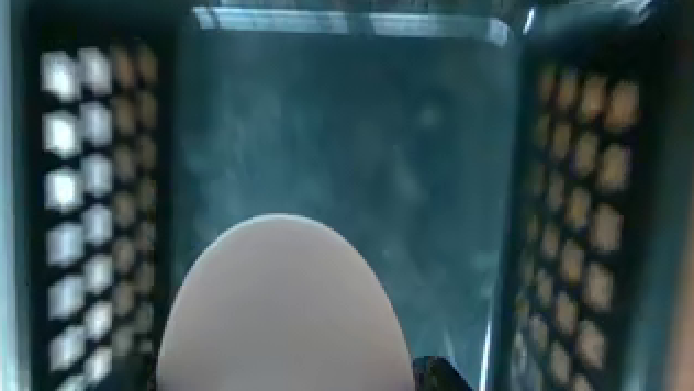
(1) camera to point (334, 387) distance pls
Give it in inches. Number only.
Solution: 3.4
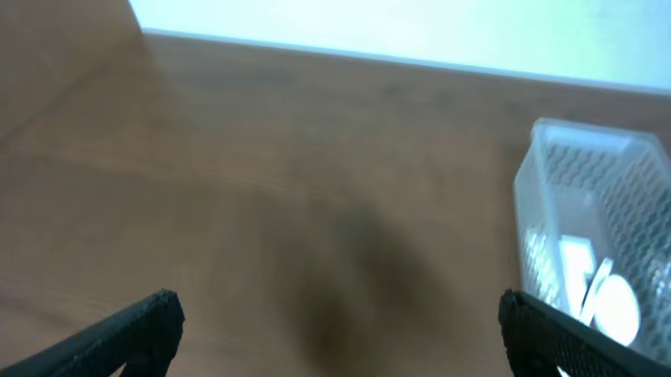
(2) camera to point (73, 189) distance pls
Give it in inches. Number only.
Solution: 16.9
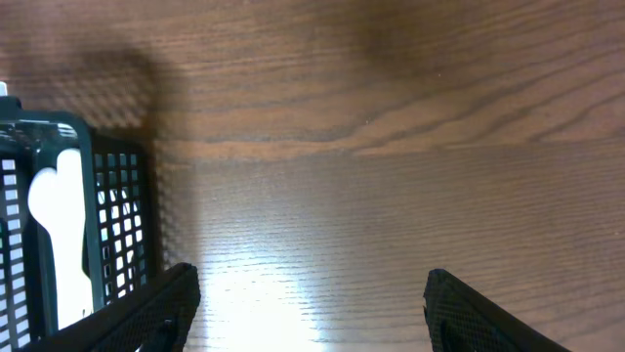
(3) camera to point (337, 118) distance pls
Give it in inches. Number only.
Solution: 10.3
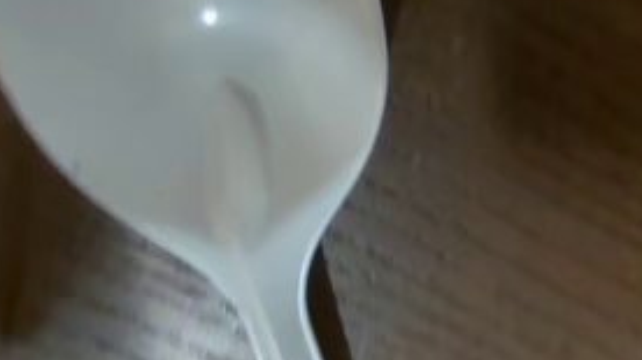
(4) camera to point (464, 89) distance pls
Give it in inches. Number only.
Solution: 3.3
